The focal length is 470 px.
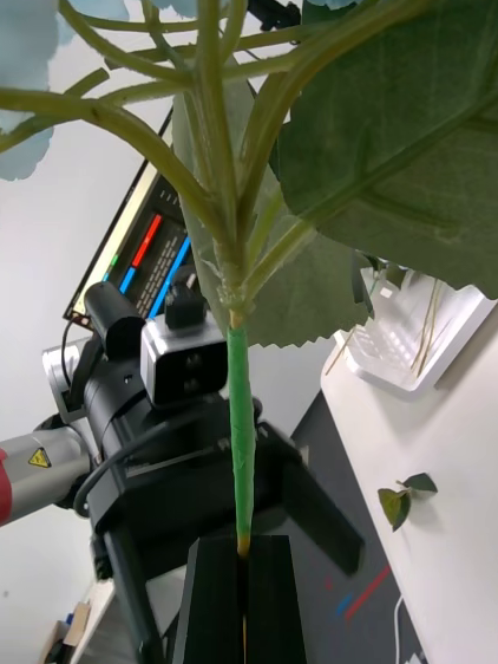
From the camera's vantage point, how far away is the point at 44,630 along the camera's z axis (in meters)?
3.229

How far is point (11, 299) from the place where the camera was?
7.319ft

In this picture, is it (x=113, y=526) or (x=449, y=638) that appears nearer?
(x=113, y=526)

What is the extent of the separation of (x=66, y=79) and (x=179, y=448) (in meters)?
2.261

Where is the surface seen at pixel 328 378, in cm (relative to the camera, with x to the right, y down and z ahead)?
(17.2, 10.0, 101.3)

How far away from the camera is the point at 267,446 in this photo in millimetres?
256

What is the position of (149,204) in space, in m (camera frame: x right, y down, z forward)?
(-0.412, -0.525, 1.891)

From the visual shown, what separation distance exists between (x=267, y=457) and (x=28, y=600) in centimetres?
368.7

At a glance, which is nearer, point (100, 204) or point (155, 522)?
point (155, 522)

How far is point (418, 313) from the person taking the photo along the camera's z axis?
0.771m

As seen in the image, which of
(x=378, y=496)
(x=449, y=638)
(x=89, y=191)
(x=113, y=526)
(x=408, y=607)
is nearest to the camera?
(x=113, y=526)

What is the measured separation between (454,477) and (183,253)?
154.8 centimetres

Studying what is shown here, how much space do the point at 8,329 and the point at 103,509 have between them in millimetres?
2350

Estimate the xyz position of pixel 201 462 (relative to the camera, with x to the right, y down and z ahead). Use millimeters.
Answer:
(-24, 64, 230)

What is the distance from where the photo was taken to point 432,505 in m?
0.589

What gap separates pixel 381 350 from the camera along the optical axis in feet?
2.536

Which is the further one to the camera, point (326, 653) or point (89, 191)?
point (89, 191)

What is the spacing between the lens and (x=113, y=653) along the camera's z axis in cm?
327.8

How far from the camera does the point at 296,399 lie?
267.6 cm

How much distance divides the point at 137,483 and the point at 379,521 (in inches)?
21.55

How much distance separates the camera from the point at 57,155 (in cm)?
207.1

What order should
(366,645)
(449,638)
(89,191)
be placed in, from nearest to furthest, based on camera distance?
(449,638)
(366,645)
(89,191)

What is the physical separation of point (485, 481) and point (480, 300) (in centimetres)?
22.0
